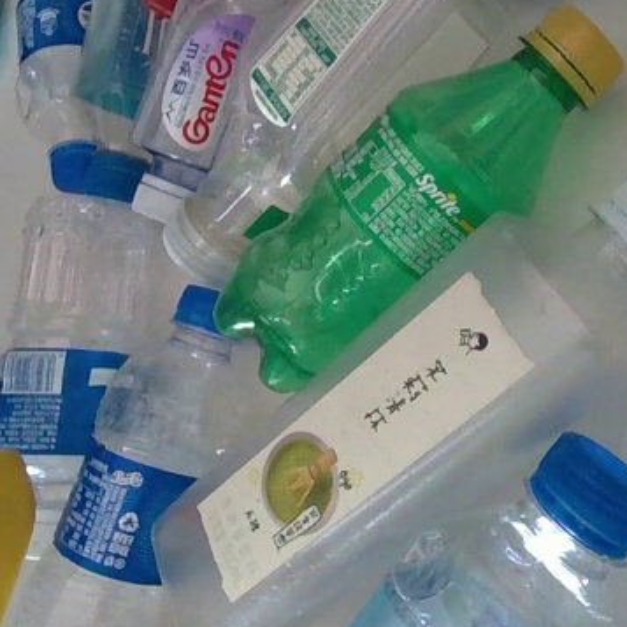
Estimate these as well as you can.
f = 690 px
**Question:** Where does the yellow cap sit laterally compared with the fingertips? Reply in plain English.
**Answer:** 6 cm to the right to line up with the yellow cap.

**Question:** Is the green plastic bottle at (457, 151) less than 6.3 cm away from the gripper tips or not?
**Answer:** No

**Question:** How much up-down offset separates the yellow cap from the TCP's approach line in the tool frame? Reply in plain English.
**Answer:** 3 cm up in the tool frame.

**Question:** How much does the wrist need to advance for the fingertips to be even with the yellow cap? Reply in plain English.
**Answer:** Something like 14 cm.

